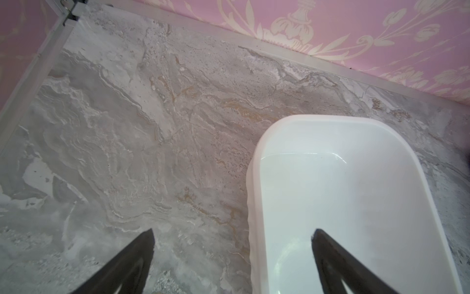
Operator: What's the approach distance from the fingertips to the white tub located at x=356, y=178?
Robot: Close to 4 inches.
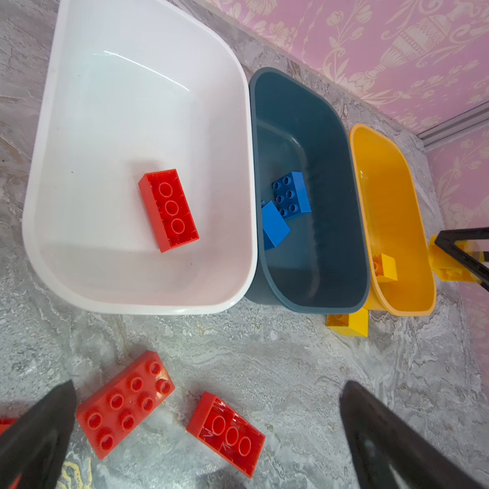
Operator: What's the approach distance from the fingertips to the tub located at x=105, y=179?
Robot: Close to 7 inches.
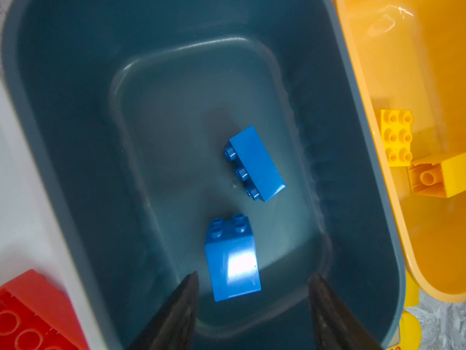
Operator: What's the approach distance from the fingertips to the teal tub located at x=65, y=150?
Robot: Close to 1 inch.
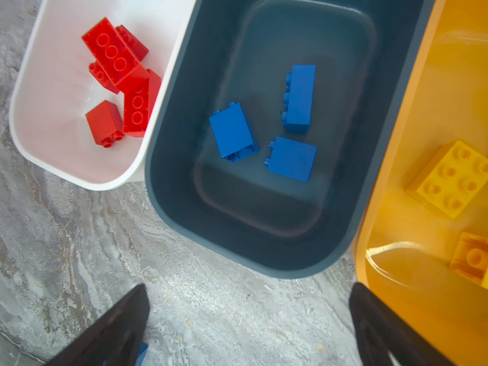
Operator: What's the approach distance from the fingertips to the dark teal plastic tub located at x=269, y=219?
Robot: Close to 4 inches.
